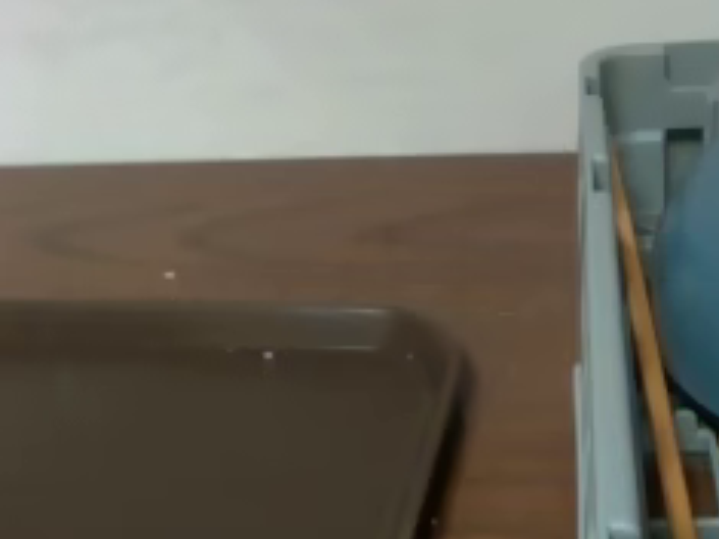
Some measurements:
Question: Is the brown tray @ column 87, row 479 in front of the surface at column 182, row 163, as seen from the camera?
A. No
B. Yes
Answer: B

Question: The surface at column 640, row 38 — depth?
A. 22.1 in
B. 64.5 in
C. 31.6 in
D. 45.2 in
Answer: A

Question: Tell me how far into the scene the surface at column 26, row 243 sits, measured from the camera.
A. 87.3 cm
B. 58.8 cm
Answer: B

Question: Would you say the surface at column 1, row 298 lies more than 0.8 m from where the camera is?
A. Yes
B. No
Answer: B

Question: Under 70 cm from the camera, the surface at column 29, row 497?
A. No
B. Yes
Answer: B

